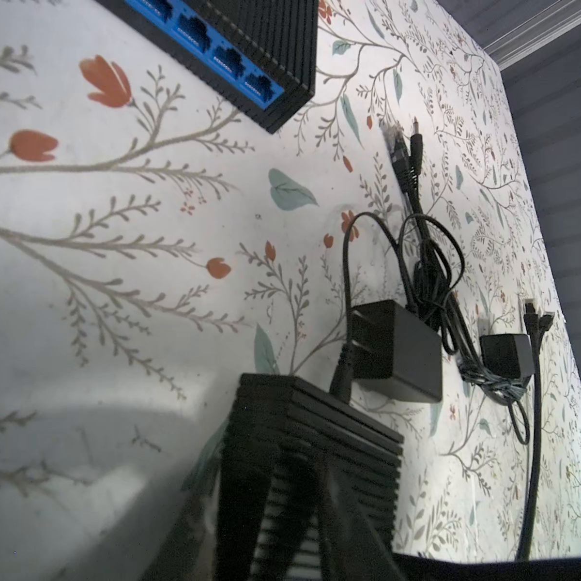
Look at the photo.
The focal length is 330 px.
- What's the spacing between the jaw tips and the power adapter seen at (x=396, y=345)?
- Around 8.1 cm.
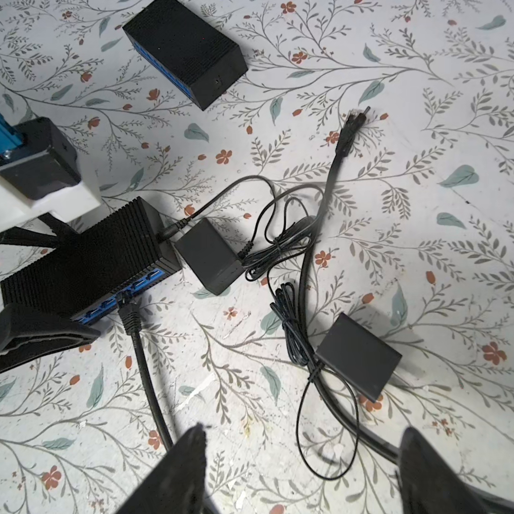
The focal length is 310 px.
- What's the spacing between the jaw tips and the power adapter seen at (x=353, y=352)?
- Around 11.6 cm.
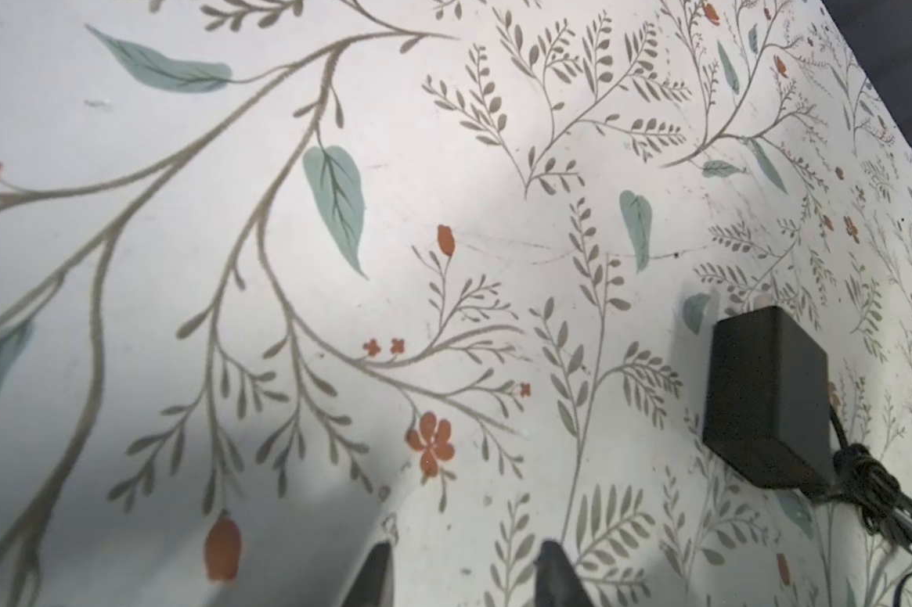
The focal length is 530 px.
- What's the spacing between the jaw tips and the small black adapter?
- Around 13.6 cm.
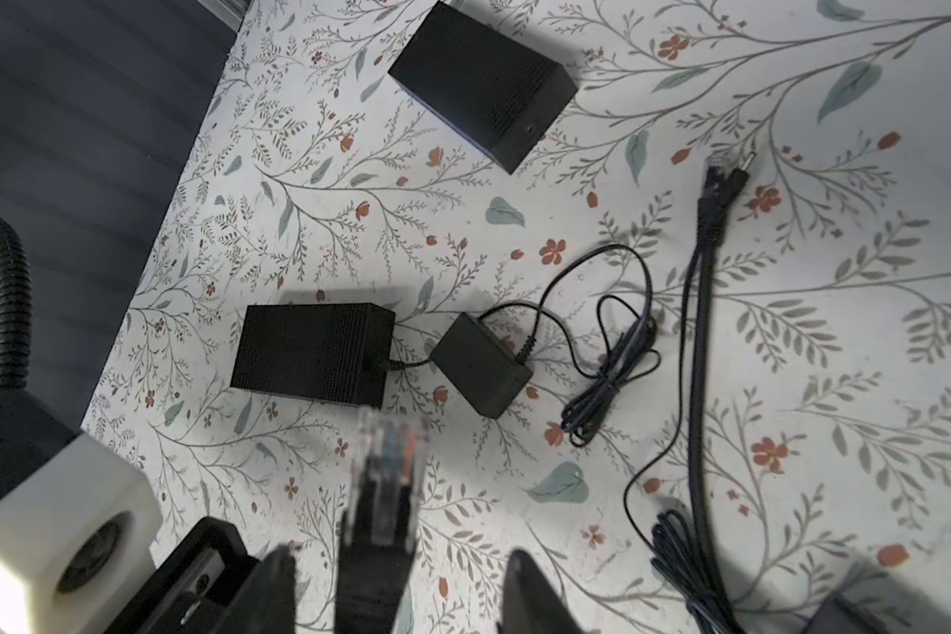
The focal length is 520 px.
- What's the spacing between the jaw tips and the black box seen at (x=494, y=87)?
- Around 31.5 cm.
